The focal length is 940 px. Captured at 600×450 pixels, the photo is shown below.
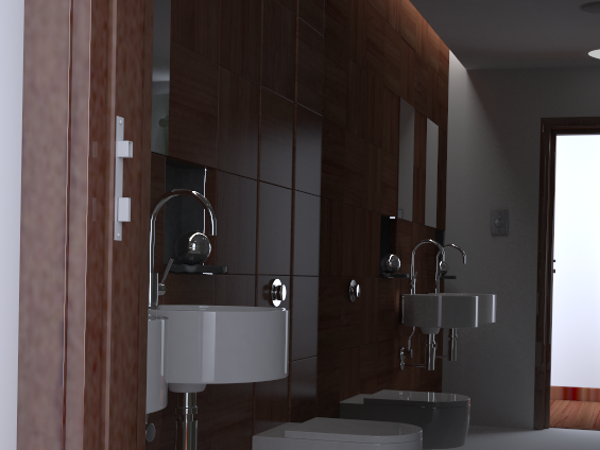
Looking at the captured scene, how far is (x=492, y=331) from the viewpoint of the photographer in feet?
11.5

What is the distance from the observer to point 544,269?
136 inches

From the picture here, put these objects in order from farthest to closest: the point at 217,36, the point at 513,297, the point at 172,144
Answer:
the point at 513,297 → the point at 217,36 → the point at 172,144

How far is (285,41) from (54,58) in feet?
8.00

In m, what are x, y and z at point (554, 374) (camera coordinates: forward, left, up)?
(3.42, -0.95, -0.56)

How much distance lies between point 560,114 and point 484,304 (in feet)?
2.51

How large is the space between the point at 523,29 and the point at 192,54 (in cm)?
140

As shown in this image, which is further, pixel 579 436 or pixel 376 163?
pixel 376 163

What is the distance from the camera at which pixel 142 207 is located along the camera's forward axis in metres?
1.18

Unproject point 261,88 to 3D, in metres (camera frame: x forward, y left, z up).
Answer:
(3.24, 0.12, 0.46)

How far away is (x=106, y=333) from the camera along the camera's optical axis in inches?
41.5

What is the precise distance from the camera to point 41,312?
1044 millimetres

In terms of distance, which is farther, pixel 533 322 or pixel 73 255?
pixel 533 322

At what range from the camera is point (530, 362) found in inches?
136

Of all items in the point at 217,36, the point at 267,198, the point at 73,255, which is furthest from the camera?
the point at 267,198

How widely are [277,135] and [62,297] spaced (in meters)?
2.37

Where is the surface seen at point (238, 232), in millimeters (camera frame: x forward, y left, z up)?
(3066, 195, -27)

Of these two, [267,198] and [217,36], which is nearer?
[217,36]

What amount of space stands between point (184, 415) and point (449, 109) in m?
1.78

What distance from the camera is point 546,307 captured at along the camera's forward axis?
11.3 feet

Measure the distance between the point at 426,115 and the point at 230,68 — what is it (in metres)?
0.95

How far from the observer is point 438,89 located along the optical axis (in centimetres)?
365

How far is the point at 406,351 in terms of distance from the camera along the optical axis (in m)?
3.63
